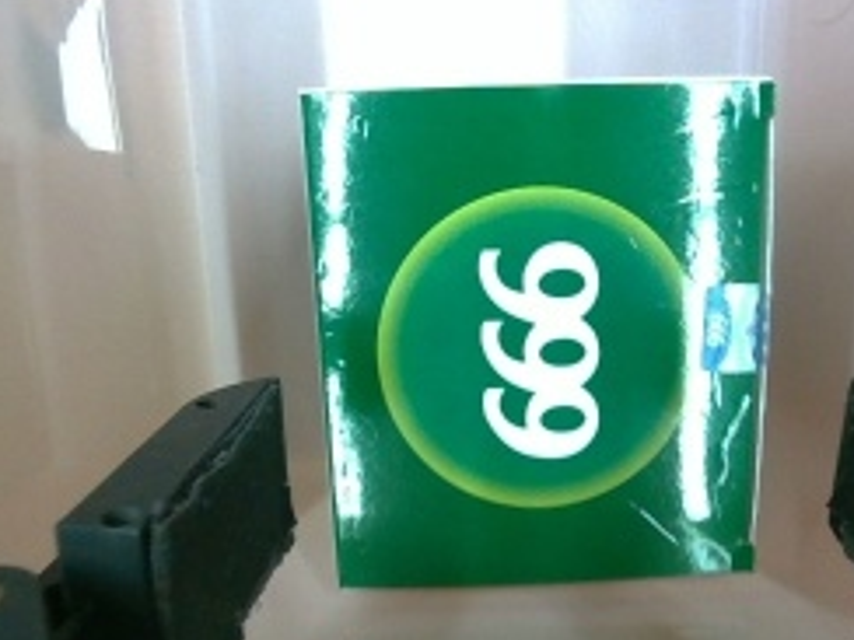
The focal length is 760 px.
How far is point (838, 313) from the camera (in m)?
0.209
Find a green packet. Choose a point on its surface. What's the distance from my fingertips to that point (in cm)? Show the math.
Where the fingertips would meet: at (552, 417), depth ≈ 11.2 cm
Green packet: at (540, 215), depth ≈ 12.3 cm
Forward = object depth - fingertip depth = 12.3 - 11.2 = 1.1 cm
Right of the fingertips ≈ -0.1 cm
Down from the fingertips ≈ -3.2 cm
Total distance = sqrt(forward^2 + right^2 + down^2) = sqrt(1.1^2 + (-0.1)^2 + (-3.2)^2) = 3.4 cm
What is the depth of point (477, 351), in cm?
12.7
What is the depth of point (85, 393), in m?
0.202
